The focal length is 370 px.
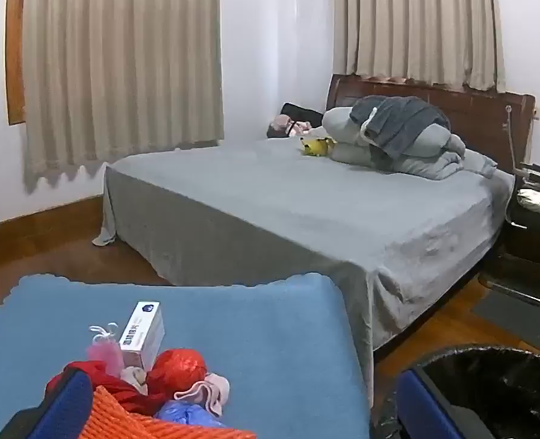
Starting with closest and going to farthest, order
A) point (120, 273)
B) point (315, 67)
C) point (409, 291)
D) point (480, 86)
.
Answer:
point (409, 291), point (120, 273), point (480, 86), point (315, 67)

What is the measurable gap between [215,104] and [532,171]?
7.618 feet

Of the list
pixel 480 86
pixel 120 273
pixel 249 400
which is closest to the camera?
pixel 249 400

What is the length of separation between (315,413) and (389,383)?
81.5 cm

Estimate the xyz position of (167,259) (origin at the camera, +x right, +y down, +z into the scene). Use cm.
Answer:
(-45.7, 17.3, 160.3)

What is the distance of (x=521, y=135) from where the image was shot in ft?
6.651

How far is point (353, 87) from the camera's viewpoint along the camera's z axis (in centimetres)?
301.0

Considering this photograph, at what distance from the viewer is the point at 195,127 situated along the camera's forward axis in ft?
9.282

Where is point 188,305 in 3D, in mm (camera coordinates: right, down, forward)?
(-127, 134, 558)

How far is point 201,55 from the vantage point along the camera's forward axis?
2.672 meters

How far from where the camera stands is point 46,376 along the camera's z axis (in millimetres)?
383

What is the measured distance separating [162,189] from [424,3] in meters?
2.399

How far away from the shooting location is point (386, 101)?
1.790 metres

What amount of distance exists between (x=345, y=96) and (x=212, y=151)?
1.508 meters

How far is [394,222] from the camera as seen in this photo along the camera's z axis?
3.615 feet

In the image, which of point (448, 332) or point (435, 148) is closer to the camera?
point (448, 332)

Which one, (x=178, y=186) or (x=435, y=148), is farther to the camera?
(x=435, y=148)

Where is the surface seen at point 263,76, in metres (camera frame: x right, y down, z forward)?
(-0.040, -1.336, 3.261)

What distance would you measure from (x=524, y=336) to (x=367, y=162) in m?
1.181

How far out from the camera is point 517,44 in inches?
75.85

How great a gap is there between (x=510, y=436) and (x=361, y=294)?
1.672 feet

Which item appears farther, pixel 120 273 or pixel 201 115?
pixel 201 115

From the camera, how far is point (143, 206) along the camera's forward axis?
67.06 inches
